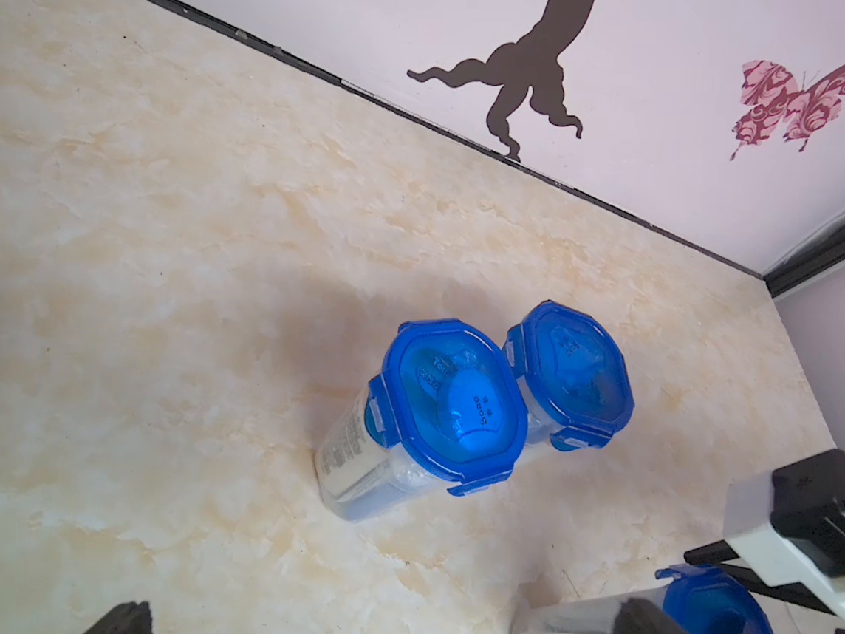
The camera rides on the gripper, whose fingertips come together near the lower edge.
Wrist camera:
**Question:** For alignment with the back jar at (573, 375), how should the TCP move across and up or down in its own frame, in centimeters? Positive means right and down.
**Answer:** [+11.5, +5.6]

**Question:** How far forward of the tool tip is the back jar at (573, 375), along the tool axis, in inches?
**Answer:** 7.6

